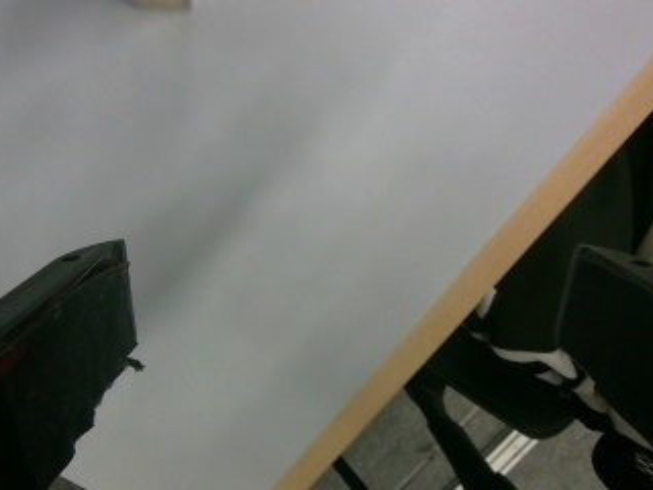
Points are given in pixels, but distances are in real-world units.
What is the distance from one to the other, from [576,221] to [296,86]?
186mm

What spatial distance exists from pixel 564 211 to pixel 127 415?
25.9 cm

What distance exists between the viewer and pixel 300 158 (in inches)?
7.61

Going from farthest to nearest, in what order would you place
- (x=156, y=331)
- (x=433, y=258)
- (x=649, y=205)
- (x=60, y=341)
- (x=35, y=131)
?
(x=649, y=205)
(x=433, y=258)
(x=156, y=331)
(x=35, y=131)
(x=60, y=341)

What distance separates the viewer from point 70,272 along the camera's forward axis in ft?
0.231

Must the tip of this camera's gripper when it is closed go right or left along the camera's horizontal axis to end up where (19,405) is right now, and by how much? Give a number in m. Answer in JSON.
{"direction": "left", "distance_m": 0.045}

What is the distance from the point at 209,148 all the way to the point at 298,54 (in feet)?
0.176

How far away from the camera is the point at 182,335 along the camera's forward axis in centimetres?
20.1

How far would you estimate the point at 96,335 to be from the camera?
0.240ft

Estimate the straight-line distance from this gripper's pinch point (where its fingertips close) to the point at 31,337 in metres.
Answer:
0.071

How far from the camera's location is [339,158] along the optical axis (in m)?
0.198

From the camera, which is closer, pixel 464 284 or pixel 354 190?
pixel 354 190

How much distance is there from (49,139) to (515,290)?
10.51 inches

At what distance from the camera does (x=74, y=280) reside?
69 mm

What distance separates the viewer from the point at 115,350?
7.9 centimetres

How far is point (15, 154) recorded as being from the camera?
16.6cm

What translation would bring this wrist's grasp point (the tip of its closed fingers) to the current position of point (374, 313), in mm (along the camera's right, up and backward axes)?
(20, -26, -108)

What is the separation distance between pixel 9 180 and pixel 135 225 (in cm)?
5.0

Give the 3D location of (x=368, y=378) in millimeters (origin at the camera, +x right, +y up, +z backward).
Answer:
(21, -69, -230)

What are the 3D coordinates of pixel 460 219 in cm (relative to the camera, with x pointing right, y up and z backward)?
(6.5, 1.2, -22.0)

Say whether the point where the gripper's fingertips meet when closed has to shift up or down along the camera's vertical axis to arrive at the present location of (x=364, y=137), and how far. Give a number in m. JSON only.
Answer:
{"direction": "up", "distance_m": 0.055}

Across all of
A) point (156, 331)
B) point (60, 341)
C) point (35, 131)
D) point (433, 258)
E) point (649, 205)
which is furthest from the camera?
point (649, 205)

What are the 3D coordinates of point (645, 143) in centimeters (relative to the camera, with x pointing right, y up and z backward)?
(18.8, 5.9, -26.8)

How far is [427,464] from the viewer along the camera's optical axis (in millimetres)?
895

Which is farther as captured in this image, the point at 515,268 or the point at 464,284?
the point at 515,268

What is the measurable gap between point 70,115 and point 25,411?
0.144 meters

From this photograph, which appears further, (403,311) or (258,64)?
(403,311)
